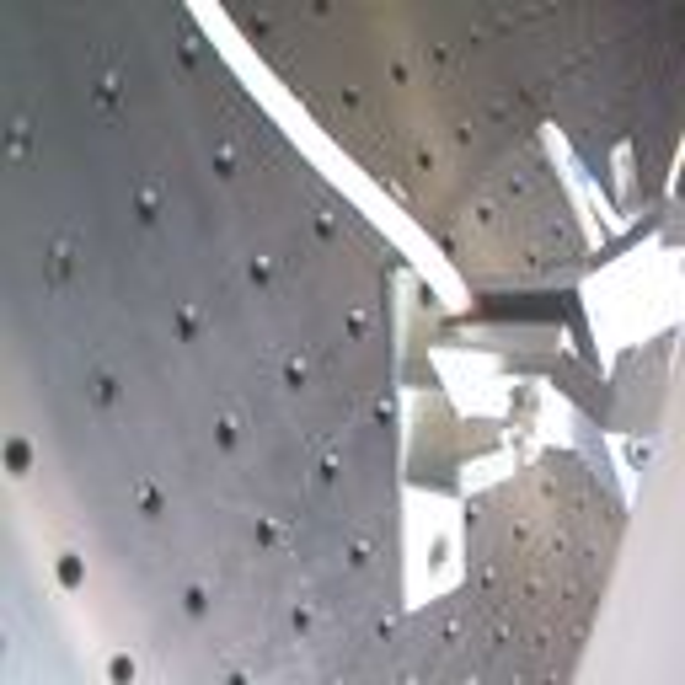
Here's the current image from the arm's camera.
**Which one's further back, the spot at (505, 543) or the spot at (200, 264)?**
spot at (505, 543)

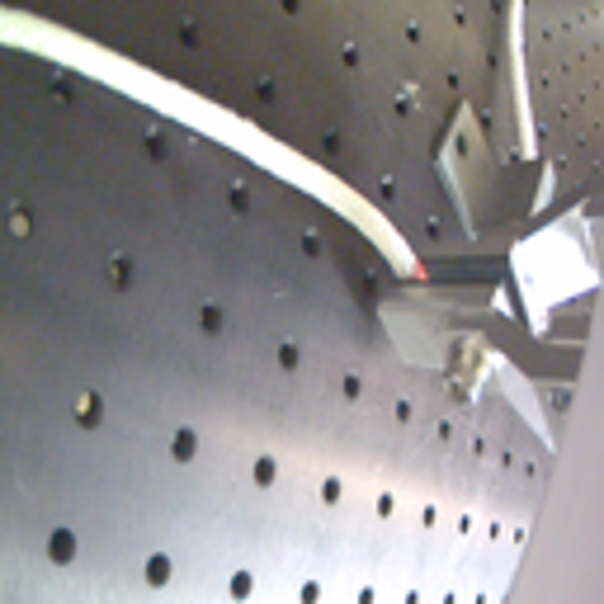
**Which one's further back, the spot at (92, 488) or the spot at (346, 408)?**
spot at (346, 408)

